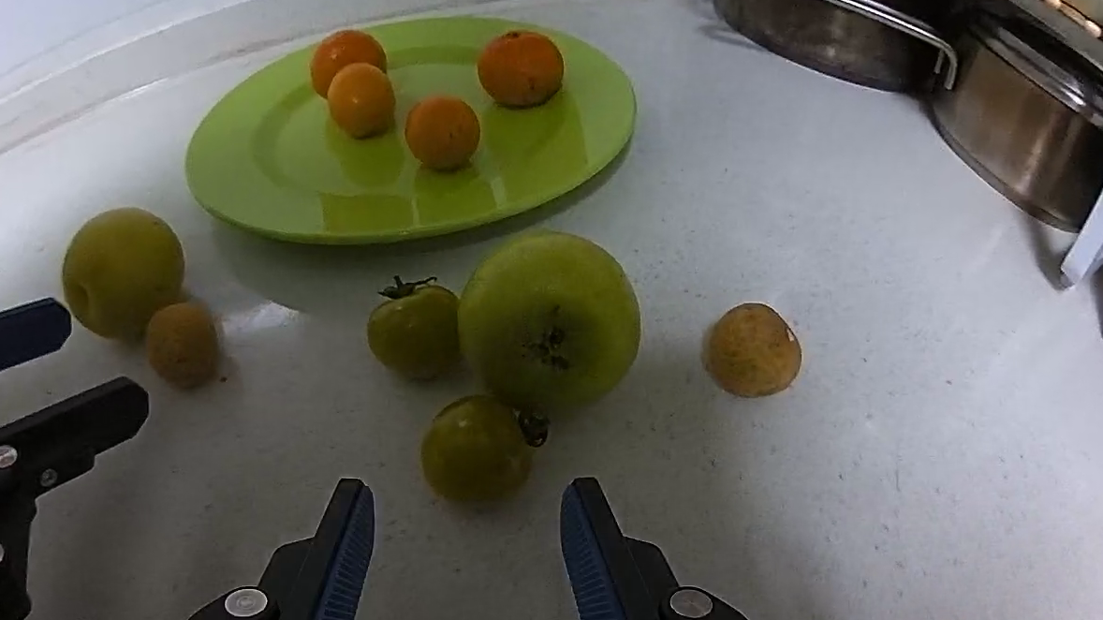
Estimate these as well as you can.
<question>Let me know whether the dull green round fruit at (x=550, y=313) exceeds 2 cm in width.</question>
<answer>Yes</answer>
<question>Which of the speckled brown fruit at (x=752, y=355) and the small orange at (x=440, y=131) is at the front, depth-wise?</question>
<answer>The speckled brown fruit sits closer.</answer>
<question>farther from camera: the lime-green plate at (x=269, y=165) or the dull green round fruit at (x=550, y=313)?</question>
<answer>Farther: the lime-green plate</answer>
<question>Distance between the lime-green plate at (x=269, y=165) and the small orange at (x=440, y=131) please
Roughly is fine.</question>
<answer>My estimate is 3 in.</answer>
